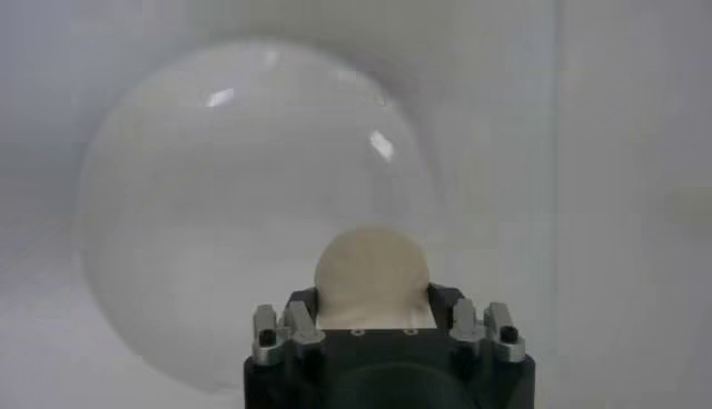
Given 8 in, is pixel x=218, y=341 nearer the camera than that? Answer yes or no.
no
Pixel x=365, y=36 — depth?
14.6 in
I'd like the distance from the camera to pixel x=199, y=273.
12.8 in
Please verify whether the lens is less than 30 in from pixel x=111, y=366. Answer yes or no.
yes
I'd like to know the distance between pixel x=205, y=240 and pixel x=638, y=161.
21.2 in
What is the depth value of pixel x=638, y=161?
19.0 in
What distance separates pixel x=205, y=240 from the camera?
12.8 in
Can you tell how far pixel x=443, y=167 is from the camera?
16.1 in
